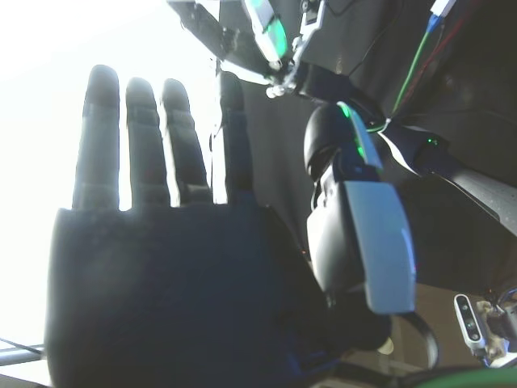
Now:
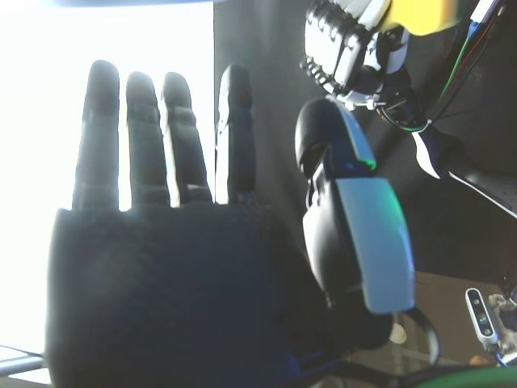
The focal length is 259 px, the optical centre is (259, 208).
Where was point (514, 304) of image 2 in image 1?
[501, 310]
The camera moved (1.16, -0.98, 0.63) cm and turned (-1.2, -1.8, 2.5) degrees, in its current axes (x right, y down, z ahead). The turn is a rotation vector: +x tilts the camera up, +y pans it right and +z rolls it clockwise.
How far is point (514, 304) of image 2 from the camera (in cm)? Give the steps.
In image 1: (501, 310)
Lens distortion: too large to triangulate
Depth by eye ≈ 39.7 cm
